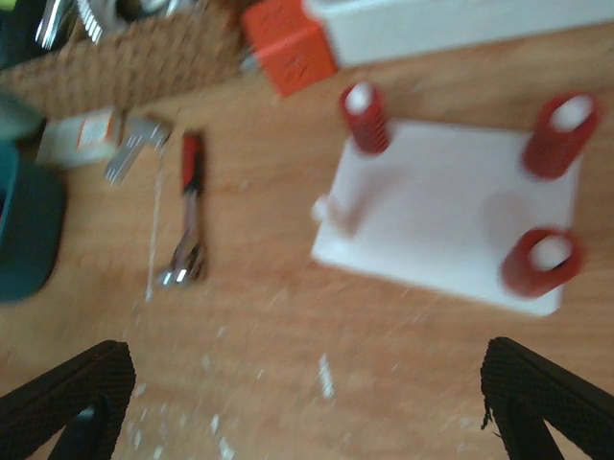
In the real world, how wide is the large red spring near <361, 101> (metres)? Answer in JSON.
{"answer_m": 0.025}

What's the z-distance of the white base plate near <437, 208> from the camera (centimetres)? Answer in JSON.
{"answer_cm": 26.1}

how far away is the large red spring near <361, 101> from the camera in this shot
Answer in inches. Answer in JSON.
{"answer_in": 9.5}

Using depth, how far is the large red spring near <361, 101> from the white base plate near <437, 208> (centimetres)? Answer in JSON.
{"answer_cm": 9.1}

